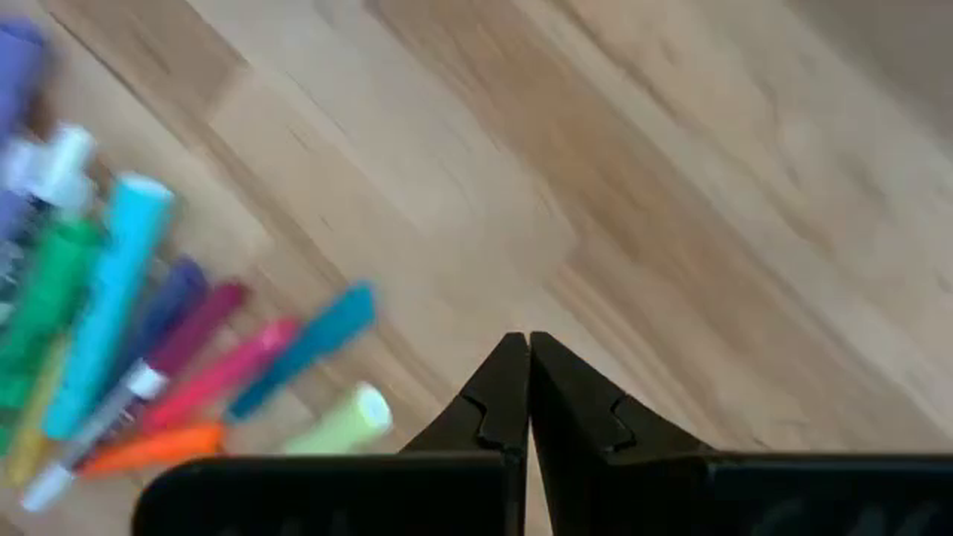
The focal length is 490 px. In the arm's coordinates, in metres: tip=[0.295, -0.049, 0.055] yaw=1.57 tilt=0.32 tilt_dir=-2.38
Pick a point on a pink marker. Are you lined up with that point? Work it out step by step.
Pink marker: at (233, 371)
Spot straight below the gripper: (556, 297)
Error right in the picture: about -0.131 m
Error up in the picture: about -0.034 m
Picture right, in the arm's axes = (cos(yaw), sin(yaw)) = (cos(1.57), sin(1.57)) = (0.001, 1.000)
Picture up, in the arm's axes = (-sin(yaw), cos(yaw)) = (-1.000, 0.001)
Move = error right * picture right + error up * picture up = -0.131 * (0.001, 1.000) + (-0.034) * (-1.000, 0.001) = (0.034, -0.131) m
Goal = tip + move = (0.295, -0.049) + (0.034, -0.131) = (0.329, -0.180) m
Distance to move = sqrt(0.034^2 + (-0.131)^2) = 0.135 m
Lined up (within 0.02 m)? 0.135 >= 0.02, so no
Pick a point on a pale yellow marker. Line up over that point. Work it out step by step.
Pale yellow marker: at (32, 445)
Spot straight below the gripper: (556, 297)
Error right in the picture: about -0.237 m
Error up in the picture: about -0.076 m
Picture right, in the arm's axes = (cos(yaw), sin(yaw)) = (cos(1.57), sin(1.57)) = (0.001, 1.000)
Picture up, in the arm's axes = (-sin(yaw), cos(yaw)) = (-1.000, 0.001)
Move = error right * picture right + error up * picture up = -0.237 * (0.001, 1.000) + (-0.076) * (-1.000, 0.001) = (0.076, -0.237) m
Goal = tip + move = (0.295, -0.049) + (0.076, -0.237) = (0.371, -0.286) m
Distance to move = sqrt(0.076^2 + (-0.237)^2) = 0.249 m
Lined up already (within 0.02 m)? 0.249 >= 0.02, so no
